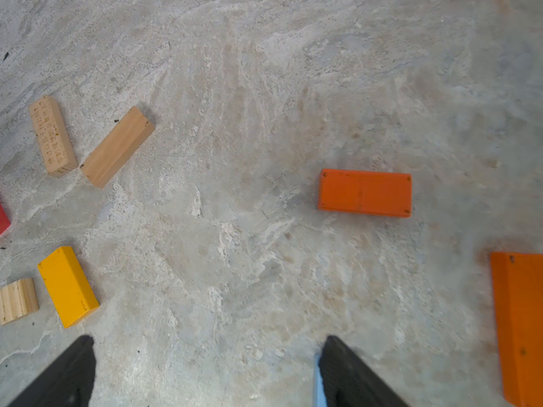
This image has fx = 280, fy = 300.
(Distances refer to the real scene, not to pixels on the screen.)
the spot at x=427, y=197 to the spot at x=508, y=381 dist	121 mm
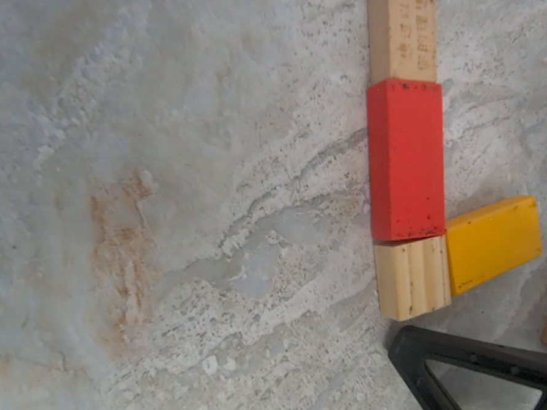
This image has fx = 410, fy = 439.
the spot at x=470, y=319 to the spot at x=71, y=190 dist	184 mm
